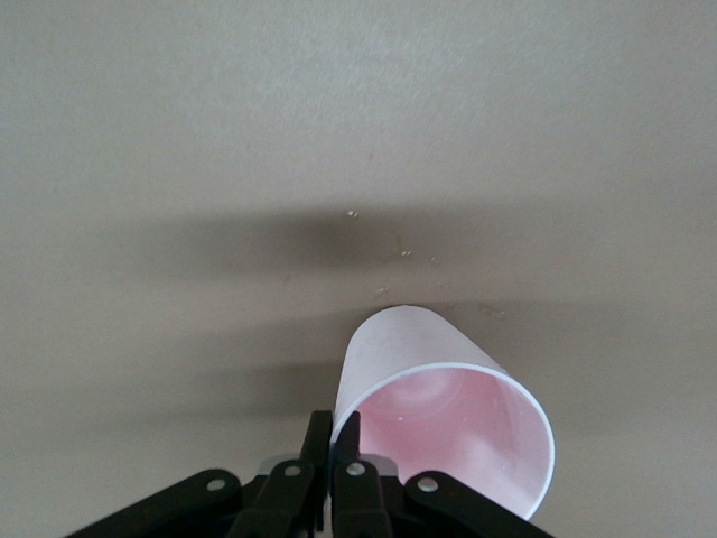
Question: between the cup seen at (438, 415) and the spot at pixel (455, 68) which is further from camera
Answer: cup seen at (438, 415)

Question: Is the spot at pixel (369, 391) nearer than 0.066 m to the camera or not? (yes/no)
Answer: no

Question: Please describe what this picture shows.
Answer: A black robotic gripper holds a white cup with a pinkish interior above a plain greyish-beige surface marked by a few small droplets and soft shadows.

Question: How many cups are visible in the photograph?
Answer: One cup.

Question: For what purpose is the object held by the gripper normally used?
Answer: Holding drinks.

